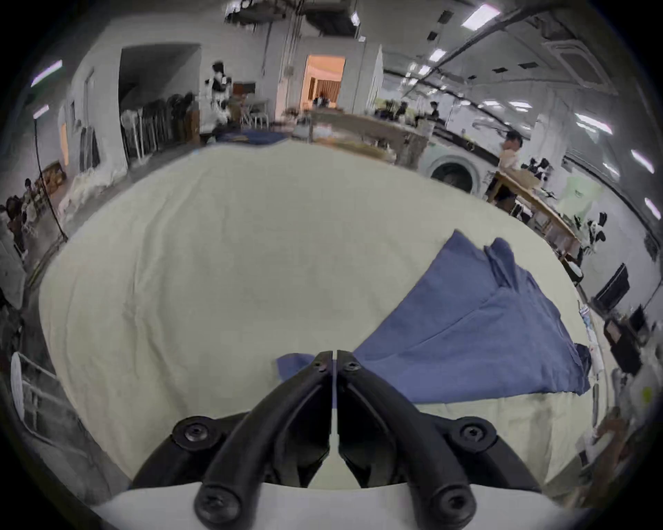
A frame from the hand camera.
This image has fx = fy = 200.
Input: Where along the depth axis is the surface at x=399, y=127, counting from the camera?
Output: 42.5 in
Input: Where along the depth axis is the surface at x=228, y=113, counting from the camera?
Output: 93.9 in
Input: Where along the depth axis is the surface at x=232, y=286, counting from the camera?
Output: 8.8 in
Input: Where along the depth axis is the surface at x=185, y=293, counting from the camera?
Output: 7.9 in
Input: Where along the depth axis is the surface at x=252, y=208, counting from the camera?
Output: 13.6 in
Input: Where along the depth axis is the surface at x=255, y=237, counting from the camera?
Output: 11.4 in
